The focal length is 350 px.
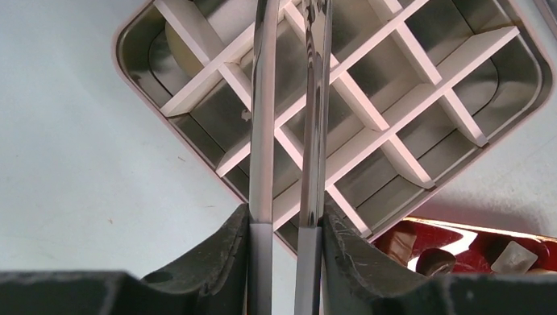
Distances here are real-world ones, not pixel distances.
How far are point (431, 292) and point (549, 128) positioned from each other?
28.0 centimetres

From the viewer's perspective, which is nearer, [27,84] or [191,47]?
[191,47]

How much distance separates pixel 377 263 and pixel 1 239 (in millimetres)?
309

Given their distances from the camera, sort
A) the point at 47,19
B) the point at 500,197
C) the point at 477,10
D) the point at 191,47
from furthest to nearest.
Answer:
the point at 500,197 → the point at 47,19 → the point at 477,10 → the point at 191,47

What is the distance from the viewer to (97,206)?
266 mm

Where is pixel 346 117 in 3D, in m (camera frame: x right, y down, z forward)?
(0.048, -0.028, 0.243)

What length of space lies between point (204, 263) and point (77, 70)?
21.6 cm

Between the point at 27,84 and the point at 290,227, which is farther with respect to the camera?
the point at 27,84

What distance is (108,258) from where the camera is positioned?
276 mm

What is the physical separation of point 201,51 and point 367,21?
4.52 inches

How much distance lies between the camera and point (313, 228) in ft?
0.385

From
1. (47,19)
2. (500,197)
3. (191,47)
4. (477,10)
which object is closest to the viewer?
(191,47)

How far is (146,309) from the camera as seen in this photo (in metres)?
0.042

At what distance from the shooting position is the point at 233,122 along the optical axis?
24.6cm

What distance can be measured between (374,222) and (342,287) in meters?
0.144

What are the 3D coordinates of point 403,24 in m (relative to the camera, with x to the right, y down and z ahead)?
(0.067, -0.071, 0.184)

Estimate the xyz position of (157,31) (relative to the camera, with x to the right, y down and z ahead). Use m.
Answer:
(-0.076, -0.079, 0.224)

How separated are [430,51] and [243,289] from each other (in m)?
0.211

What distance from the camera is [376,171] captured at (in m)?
0.255

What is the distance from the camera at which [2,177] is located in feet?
0.860

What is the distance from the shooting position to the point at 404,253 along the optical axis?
0.252 m

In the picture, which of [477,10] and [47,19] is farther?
[47,19]

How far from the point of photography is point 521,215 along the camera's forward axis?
26.3 cm
